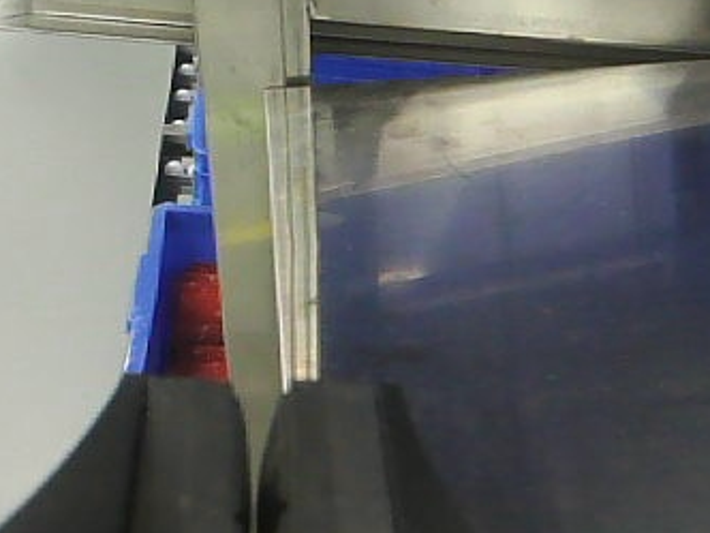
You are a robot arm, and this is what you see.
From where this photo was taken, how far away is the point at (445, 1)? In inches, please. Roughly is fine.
24 inches

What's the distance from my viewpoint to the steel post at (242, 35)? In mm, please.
573 millimeters

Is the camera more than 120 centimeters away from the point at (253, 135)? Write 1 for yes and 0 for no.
0

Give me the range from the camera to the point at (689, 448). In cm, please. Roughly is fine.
32 centimeters

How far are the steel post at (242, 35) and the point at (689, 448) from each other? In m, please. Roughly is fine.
0.35 meters

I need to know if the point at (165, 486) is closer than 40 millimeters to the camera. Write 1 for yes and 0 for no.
0

